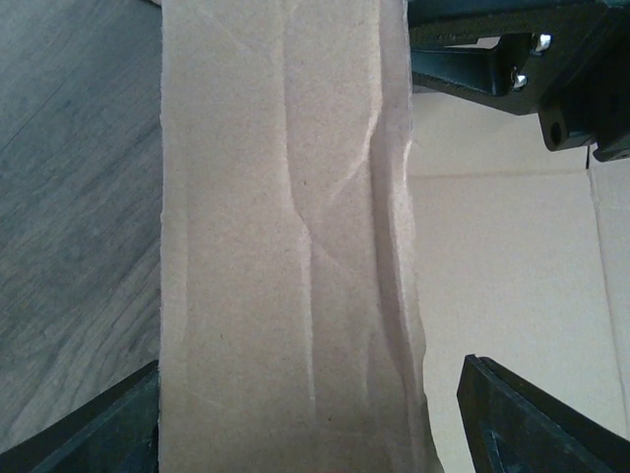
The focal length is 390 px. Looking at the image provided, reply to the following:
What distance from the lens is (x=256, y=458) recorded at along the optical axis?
0.069 metres

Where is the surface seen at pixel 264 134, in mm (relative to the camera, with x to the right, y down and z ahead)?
(-11, -22, 80)

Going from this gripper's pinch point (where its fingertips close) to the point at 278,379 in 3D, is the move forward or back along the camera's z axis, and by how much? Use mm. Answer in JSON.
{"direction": "back", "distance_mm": 24}

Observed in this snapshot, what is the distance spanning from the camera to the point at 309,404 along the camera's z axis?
0.071m

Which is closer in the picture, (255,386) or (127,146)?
(255,386)

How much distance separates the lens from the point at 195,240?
0.074m

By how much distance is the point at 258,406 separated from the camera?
2.77 inches

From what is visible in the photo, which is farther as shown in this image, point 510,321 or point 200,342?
point 510,321

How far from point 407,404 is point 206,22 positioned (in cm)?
9.3

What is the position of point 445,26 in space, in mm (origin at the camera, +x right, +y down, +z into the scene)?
(34, -58, 104)

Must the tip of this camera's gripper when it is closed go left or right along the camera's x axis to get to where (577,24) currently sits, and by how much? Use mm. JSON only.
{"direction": "right", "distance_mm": 65}

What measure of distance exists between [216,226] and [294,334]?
26 mm

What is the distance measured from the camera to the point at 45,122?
0.289 m

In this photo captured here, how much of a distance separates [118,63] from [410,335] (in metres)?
0.321

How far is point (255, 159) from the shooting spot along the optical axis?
0.079 meters

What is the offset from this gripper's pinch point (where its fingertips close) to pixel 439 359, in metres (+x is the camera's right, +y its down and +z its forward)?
(0.083, 0.048, 0.171)

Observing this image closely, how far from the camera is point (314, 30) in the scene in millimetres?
84

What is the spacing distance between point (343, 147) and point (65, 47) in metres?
0.325

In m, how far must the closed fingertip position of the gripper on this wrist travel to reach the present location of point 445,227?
0.208

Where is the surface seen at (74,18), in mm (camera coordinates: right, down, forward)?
(-193, -175, 301)

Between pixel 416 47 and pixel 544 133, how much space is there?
5.9 centimetres

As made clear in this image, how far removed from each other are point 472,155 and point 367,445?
258 millimetres

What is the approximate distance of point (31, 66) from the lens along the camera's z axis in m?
0.296

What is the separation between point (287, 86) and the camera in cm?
8.2

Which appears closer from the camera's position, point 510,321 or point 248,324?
point 248,324
